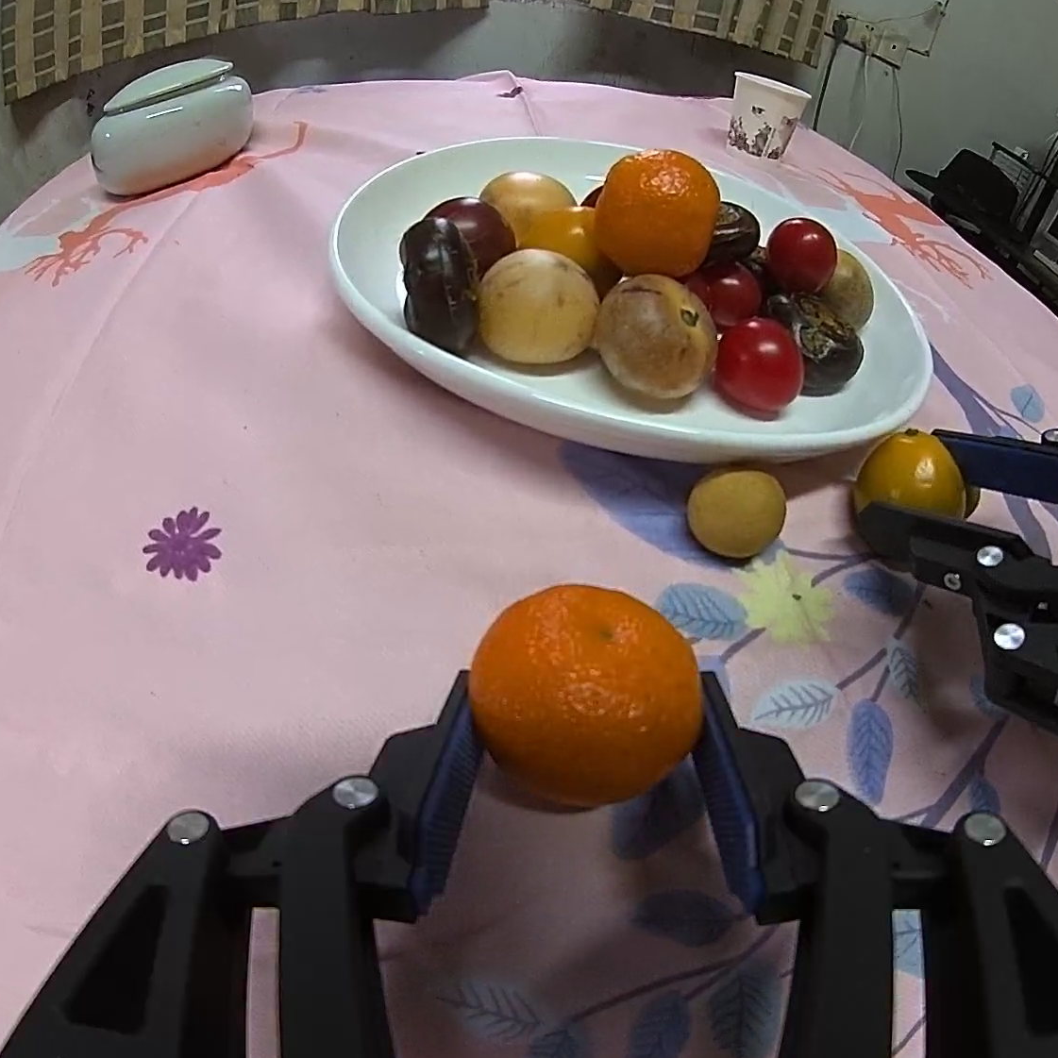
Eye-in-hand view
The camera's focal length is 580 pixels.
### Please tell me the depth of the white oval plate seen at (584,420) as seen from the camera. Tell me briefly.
14.1 centimetres from the camera.

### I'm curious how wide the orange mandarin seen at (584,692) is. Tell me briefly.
Around 4.1 centimetres, I'd say.

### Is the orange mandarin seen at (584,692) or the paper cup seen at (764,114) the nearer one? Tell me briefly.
Going with the orange mandarin.

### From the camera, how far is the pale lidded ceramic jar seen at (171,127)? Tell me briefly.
Looks like 24.8 centimetres.

